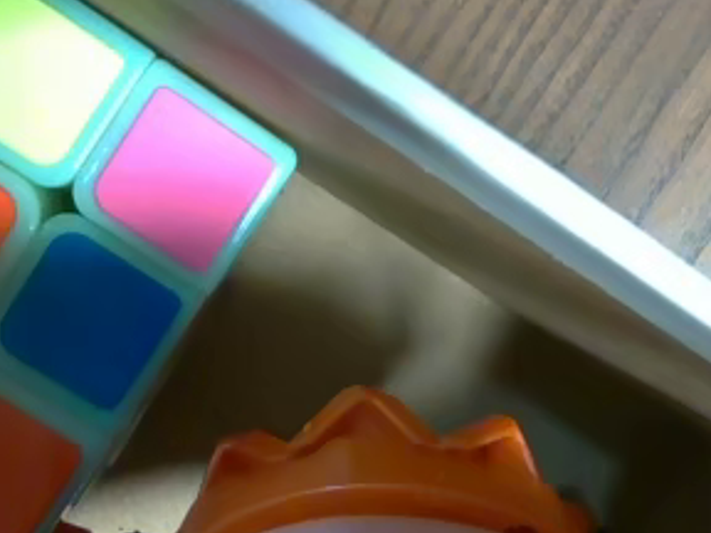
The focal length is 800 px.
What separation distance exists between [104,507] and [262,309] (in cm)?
4.6

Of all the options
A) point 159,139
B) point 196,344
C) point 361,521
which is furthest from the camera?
point 196,344

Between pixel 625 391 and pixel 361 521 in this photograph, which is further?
pixel 625 391

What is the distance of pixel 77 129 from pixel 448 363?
0.261 ft

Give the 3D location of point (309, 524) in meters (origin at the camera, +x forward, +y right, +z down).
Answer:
(0.070, -0.004, 0.023)

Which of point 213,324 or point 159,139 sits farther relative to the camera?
point 213,324

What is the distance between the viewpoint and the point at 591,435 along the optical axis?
0.15m

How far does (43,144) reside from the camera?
101 mm

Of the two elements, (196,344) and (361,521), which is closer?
(361,521)

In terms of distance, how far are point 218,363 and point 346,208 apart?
0.04m

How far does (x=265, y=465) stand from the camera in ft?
0.27

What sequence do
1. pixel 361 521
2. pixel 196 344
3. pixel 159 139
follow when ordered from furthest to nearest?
pixel 196 344 > pixel 159 139 > pixel 361 521

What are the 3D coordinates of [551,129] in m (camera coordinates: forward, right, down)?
(0.150, 0.037, -0.026)

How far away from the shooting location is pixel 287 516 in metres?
0.07

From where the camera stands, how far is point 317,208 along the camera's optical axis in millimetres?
146

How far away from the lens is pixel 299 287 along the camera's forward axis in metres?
0.15

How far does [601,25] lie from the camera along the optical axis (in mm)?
150

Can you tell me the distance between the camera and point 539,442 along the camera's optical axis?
152 mm

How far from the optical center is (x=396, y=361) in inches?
5.85

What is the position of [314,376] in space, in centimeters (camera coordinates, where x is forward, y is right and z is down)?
(14.7, -0.7, 2.0)

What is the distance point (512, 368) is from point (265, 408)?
0.05 meters

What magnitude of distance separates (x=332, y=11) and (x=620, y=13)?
2.13 inches
